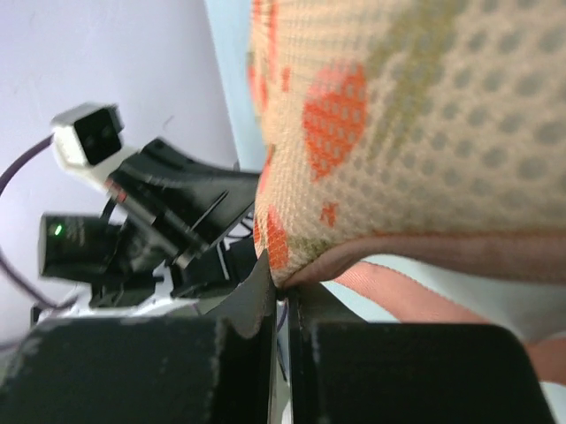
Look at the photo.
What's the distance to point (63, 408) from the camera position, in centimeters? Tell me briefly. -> In this image, the depth of point (63, 408) is roughly 3.0 centimeters.
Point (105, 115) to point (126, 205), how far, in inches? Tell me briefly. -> The distance separating point (105, 115) and point (126, 205) is roughly 3.0 inches.
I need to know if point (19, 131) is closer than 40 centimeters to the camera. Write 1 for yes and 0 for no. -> 0
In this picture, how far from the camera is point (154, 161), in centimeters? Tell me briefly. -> Looking through the camera, point (154, 161) is about 28.6 centimeters away.
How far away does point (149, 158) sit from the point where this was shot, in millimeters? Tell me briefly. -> In this image, the depth of point (149, 158) is roughly 287 millimeters.
